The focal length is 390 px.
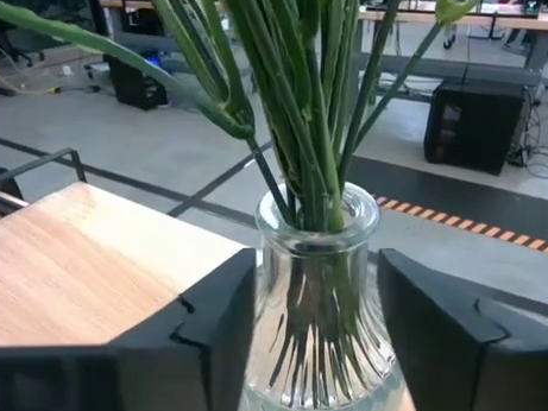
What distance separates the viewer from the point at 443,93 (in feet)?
6.410

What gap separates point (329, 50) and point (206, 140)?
2.759 metres

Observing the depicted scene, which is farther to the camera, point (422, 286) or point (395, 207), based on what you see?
point (395, 207)

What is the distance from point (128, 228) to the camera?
0.304 meters

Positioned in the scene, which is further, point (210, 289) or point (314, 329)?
point (314, 329)

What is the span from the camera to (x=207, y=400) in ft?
0.206

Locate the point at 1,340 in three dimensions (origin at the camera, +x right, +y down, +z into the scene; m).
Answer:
(-0.150, 0.075, 0.218)

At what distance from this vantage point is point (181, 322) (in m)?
0.066

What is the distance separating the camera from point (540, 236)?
158.5cm

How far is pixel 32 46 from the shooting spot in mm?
4219

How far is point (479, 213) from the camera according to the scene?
1.751 metres

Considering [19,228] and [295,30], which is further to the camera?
[19,228]

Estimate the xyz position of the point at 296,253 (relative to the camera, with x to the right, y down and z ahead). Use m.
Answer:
(0.006, 0.012, 0.097)

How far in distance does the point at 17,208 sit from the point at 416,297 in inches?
26.44

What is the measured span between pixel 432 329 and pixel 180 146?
275.0 centimetres

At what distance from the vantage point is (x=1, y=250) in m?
0.284

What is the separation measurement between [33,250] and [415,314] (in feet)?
0.939
